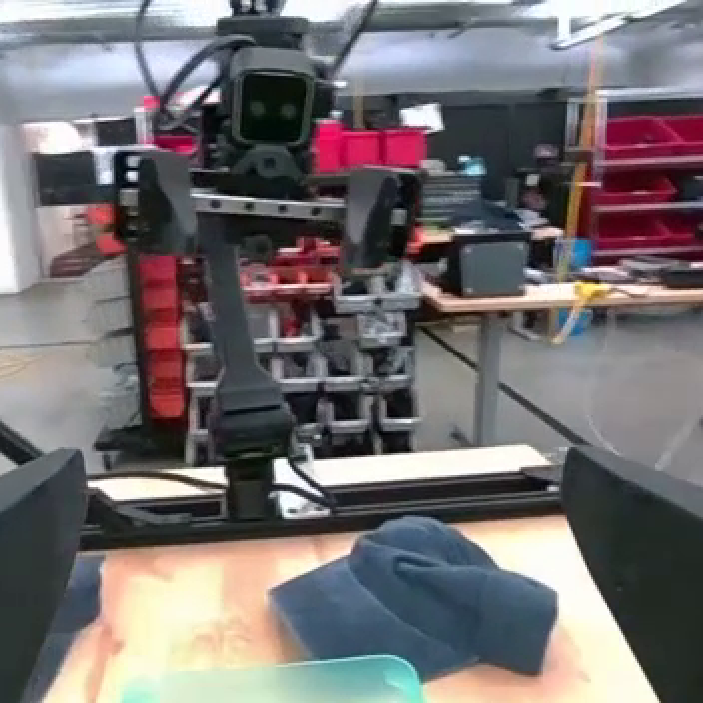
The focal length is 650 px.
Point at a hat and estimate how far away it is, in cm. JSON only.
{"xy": [418, 600], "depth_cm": 50.8}
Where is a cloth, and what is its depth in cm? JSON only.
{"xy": [80, 608], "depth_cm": 55.7}
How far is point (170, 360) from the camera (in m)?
2.761
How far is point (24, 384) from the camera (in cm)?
402.6
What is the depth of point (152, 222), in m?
0.374
